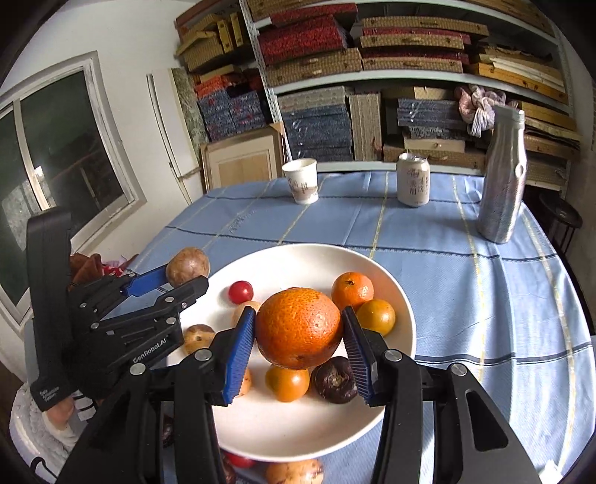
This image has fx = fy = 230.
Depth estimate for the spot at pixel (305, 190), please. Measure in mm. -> I'd say 462 mm.
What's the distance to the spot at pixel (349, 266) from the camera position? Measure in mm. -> Close to 275 mm.
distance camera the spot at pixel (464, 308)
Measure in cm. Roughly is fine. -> Looks like 21 cm.
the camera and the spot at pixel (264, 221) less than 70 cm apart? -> yes
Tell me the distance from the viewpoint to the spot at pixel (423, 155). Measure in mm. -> I'd say 1010 mm.
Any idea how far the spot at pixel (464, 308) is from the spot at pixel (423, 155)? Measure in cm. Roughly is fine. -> Somewhere around 110 cm.
